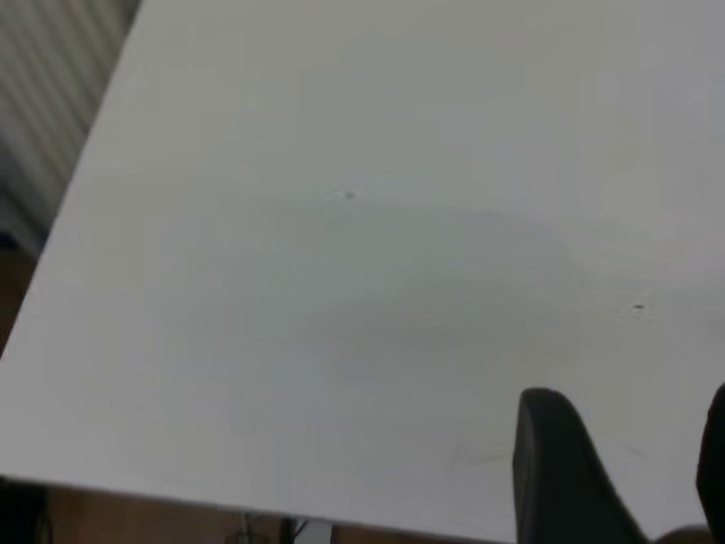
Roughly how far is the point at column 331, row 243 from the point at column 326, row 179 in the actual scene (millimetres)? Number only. 55
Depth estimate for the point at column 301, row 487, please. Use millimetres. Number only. 418
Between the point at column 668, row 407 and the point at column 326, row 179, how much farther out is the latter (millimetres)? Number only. 86
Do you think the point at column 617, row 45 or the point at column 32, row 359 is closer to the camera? point at column 32, row 359
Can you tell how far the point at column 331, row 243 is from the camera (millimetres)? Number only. 494
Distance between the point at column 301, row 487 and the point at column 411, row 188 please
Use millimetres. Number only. 226
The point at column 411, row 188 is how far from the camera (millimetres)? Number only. 512
